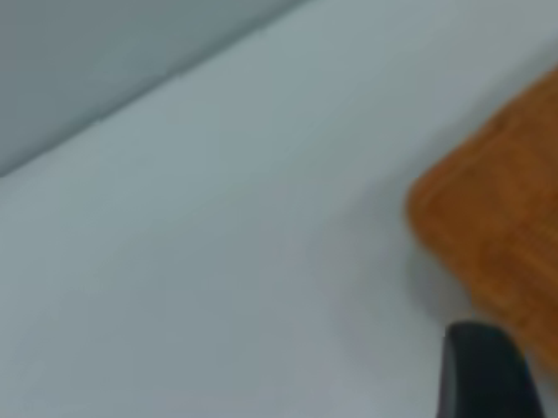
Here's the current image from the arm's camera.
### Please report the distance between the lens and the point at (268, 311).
approx. 71.7 cm

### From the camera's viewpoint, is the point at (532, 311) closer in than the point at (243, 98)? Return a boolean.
true

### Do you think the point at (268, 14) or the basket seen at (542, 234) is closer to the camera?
the basket seen at (542, 234)

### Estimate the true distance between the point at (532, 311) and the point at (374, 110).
approx. 20.7 cm

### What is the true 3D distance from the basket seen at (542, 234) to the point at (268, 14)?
approx. 32.7 cm

